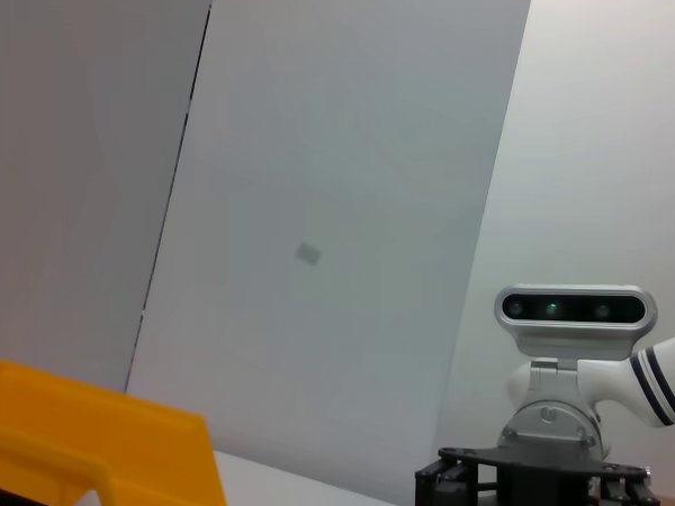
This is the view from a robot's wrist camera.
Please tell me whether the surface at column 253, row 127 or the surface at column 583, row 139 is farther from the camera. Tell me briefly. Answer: That would be the surface at column 583, row 139.
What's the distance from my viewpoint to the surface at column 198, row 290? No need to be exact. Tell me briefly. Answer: I'd say 0.88m.
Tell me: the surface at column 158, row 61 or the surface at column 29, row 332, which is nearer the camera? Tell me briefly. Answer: Going with the surface at column 29, row 332.
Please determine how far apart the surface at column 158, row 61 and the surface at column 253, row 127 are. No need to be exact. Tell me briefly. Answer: 0.14m
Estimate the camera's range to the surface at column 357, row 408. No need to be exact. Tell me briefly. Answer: Estimated at 0.84m.
